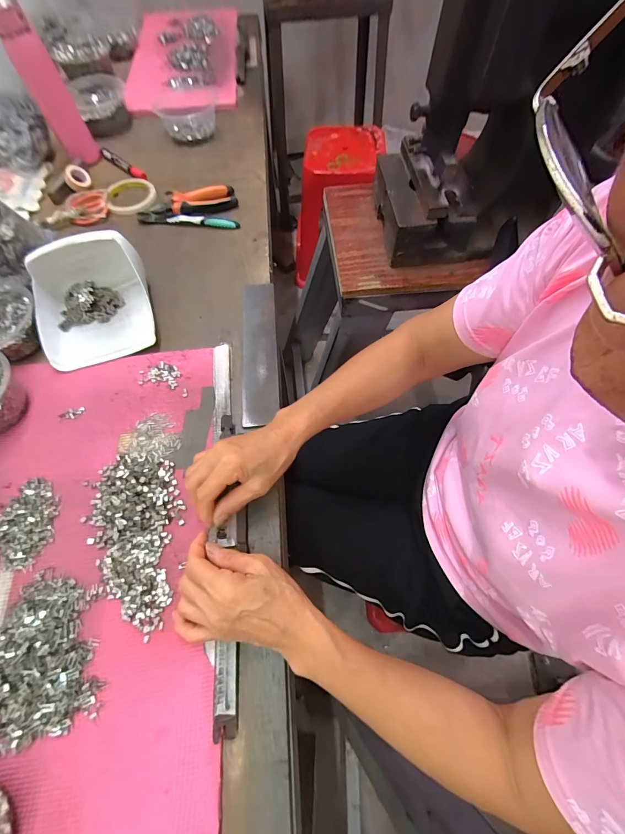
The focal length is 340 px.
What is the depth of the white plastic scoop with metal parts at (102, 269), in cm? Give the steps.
Edges: (72, 235), (104, 363)
Physical size ~ 18.6 cm
Apparent size = sqrt((104 - 72)**2 + (363 - 235)**2) = 132 px
Distance from the camera = focal length * physical size / apparent size = 340 * 18.6 / 132 = 47.9 cm
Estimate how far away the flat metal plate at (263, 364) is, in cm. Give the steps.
Edges: (261, 284), (260, 427)
Physical size ~ 20.5 cm
Apparent size = sqrt((261 - 260)**2 + (427 - 284)**2) = 143 px
Distance from the camera = focal length * physical size / apparent size = 340 * 20.5 / 143 = 48.7 cm
